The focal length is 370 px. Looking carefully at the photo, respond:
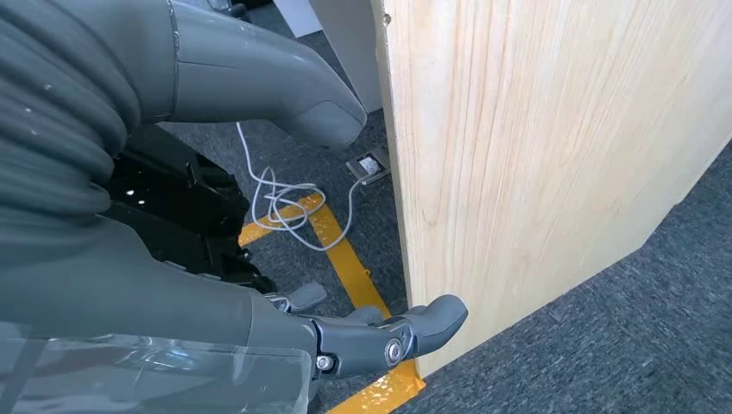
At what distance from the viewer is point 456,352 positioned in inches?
28.28

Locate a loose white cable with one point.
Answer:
[277, 203]

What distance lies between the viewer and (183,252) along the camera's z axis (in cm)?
37.1

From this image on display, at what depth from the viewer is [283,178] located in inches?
42.44

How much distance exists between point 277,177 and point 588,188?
813 millimetres

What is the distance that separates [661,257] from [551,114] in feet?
2.483

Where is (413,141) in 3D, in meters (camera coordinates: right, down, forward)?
(0.035, -0.050, 0.267)

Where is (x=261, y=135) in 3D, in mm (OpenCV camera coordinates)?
(-329, -245, 1191)

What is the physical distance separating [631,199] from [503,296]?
25.7 centimetres

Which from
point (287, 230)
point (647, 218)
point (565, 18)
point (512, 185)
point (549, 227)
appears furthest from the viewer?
point (287, 230)

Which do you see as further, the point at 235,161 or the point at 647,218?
the point at 235,161

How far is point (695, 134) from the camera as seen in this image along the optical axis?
1.761 ft

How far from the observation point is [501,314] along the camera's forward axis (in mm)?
684

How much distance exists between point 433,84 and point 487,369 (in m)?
0.669

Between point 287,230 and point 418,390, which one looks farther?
point 287,230

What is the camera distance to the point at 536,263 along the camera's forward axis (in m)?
0.584

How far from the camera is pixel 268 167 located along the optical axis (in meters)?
1.099

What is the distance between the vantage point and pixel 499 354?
75.4 cm
